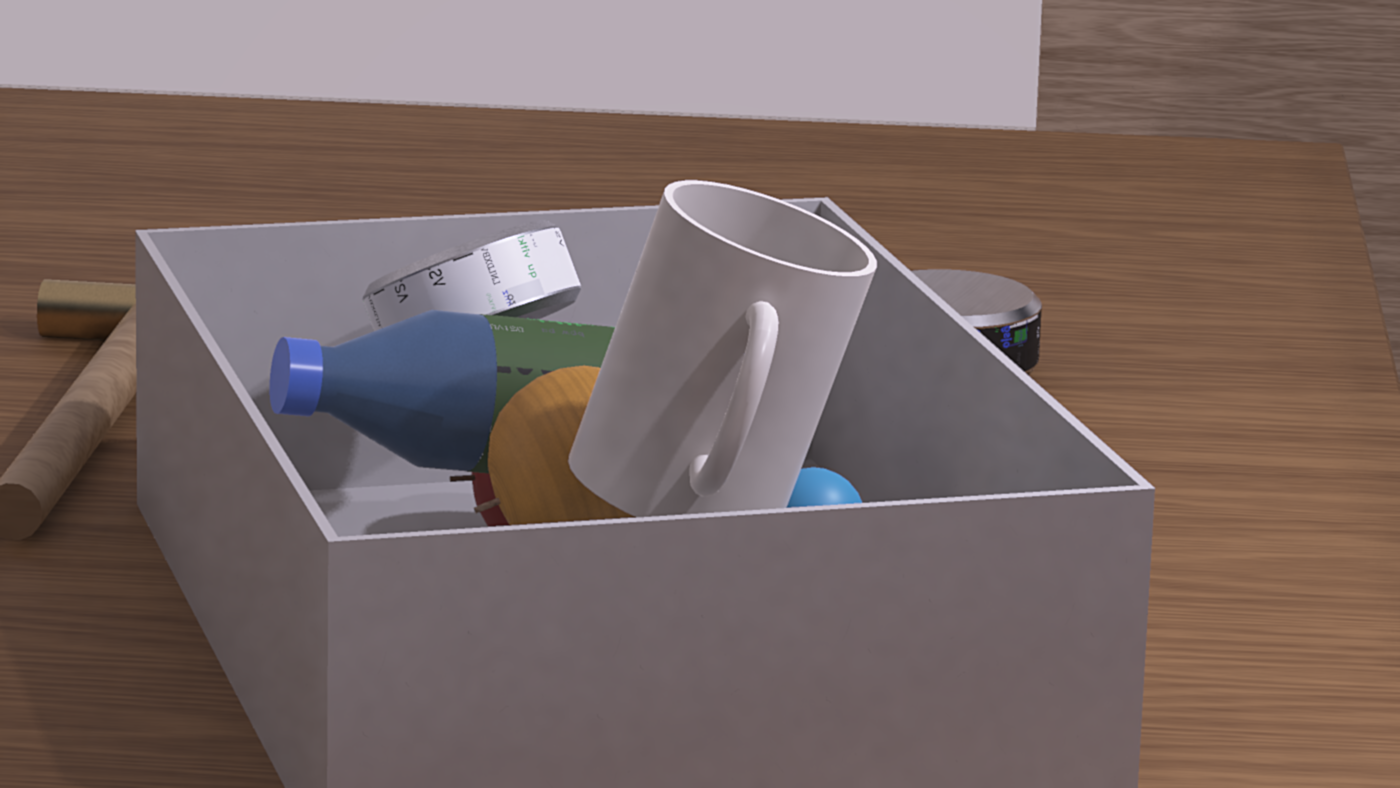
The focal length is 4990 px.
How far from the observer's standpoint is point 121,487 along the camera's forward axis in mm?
2122

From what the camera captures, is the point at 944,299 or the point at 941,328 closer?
the point at 941,328

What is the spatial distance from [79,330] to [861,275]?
0.626m

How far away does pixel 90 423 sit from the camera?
2140 millimetres

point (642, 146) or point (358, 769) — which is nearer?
point (358, 769)

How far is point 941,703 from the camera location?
1780mm

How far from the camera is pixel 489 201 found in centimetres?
257.9

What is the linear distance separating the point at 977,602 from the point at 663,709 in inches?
4.69

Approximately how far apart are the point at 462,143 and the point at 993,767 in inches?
38.01

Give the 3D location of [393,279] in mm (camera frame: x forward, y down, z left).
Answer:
(1997, -46, 123)

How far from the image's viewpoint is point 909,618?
1.767 m

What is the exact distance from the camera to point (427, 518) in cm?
208.5

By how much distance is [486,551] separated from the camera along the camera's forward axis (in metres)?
1.715

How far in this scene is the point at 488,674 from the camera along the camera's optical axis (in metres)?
1.729

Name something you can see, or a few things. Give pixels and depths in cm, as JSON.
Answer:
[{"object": "mug", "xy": [721, 355], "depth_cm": 178.4}, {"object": "can", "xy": [482, 278], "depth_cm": 198.7}]

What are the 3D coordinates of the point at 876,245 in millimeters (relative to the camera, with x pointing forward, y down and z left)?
(2074, -62, -73)

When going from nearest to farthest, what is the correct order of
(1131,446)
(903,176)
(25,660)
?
1. (25,660)
2. (1131,446)
3. (903,176)

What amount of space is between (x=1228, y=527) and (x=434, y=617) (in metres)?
0.505
